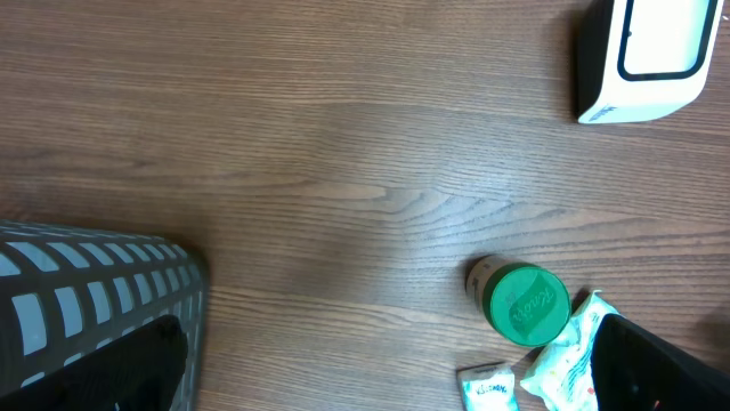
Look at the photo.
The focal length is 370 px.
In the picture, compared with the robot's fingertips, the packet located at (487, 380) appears lower.
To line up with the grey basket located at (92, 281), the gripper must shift left.
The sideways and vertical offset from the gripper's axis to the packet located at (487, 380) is 11.7 centimeters right and 23.3 centimeters down.
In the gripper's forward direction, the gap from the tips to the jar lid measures 16.0 centimeters.
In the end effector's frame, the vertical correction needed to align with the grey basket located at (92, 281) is 5.3 centimeters down.
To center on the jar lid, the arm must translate right.
